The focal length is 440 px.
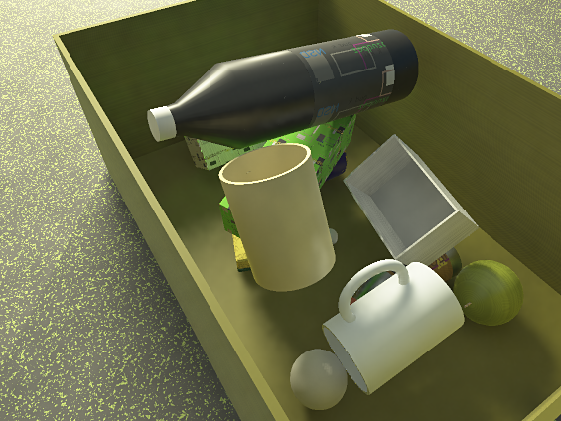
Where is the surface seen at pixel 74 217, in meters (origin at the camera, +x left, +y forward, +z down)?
(0.292, 0.635, 0.010)

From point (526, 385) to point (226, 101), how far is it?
423 mm

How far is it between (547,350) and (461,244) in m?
0.16

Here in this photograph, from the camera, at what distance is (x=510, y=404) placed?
453 millimetres

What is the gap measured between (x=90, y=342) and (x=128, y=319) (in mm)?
46

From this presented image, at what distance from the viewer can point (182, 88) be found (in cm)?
67.6

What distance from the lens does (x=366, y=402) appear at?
1.501 ft

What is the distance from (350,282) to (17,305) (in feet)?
1.36

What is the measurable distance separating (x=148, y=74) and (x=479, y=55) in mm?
435

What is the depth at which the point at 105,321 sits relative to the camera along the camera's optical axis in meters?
0.53

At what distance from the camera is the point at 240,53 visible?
2.267 ft

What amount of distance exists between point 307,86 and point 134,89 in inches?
12.07

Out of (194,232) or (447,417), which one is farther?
(194,232)

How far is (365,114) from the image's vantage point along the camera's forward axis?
2.373 feet

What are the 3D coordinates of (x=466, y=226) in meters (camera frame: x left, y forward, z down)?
(-0.193, 0.459, 0.017)

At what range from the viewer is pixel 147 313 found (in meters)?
0.53

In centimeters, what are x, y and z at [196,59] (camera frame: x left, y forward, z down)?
(12.5, 65.6, -22.4)

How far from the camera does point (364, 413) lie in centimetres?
45.1

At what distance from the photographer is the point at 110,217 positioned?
634 mm
